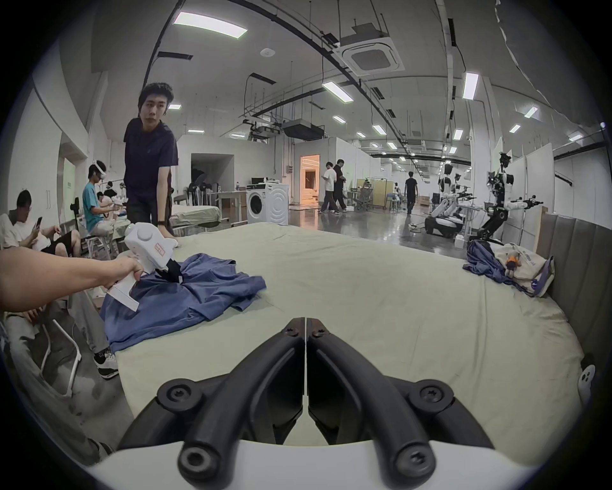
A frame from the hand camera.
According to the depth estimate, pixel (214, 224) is 6.1 ft from the camera.
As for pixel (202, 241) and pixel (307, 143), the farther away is pixel (307, 143).
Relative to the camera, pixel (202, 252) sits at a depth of 2.5 ft.
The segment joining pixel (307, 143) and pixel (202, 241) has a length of 25.0 ft.
